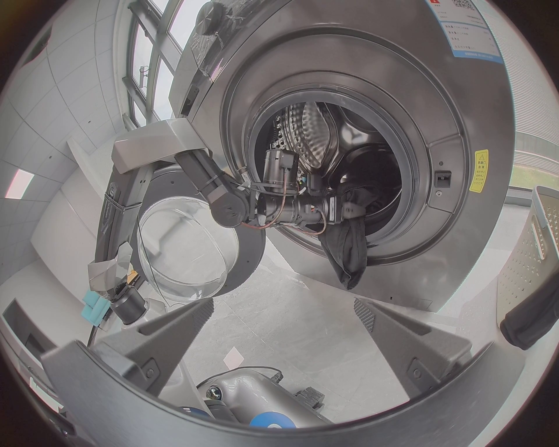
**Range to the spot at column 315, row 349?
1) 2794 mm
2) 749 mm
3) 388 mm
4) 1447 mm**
3

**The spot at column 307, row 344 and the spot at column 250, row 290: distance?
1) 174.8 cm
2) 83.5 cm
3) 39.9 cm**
3

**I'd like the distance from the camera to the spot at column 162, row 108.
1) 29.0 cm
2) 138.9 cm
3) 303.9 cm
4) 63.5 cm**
2

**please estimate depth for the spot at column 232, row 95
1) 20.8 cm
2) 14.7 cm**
1

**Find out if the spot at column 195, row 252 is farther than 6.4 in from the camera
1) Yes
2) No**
1

